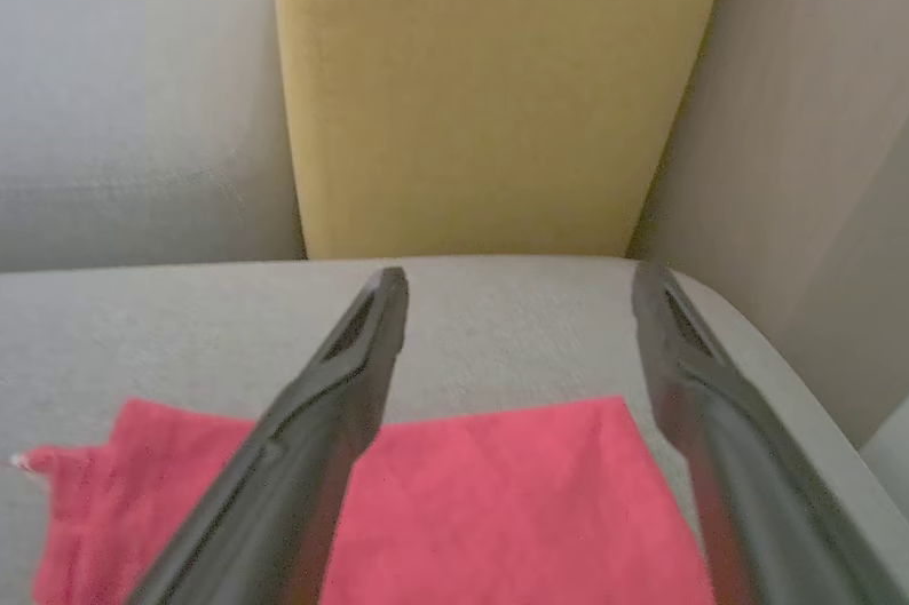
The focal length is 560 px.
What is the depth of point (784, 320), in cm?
40.4
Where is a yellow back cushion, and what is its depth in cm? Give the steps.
Pixel: (500, 10)
Opposite edges: (277, 20), (709, 20)
Apparent size = 709 − 277 = 432 px
Physical size ≈ 29.8 cm
Depth = focal length × physical size ÷ apparent size = 560 × 29.8 ÷ 432 = 38.6 cm
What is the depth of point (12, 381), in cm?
23.4
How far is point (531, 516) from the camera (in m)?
0.194
